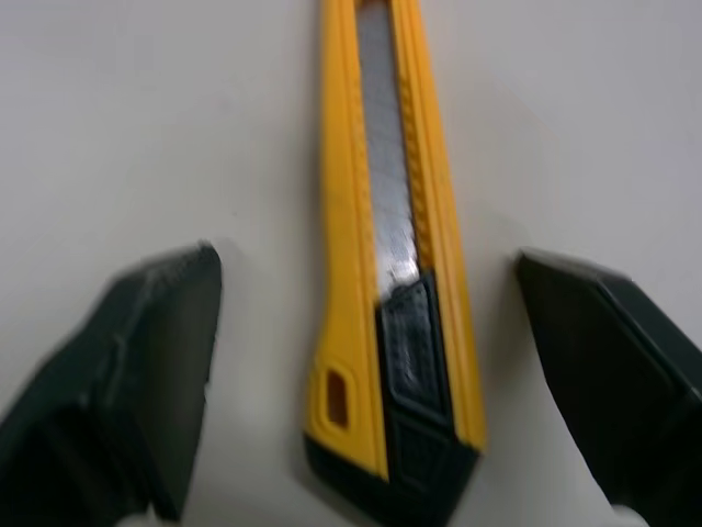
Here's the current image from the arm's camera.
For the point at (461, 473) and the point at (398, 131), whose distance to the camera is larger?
the point at (398, 131)
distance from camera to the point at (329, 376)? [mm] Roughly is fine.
79 mm
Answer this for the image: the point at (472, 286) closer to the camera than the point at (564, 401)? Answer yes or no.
no
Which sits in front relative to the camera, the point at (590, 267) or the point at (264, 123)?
the point at (590, 267)
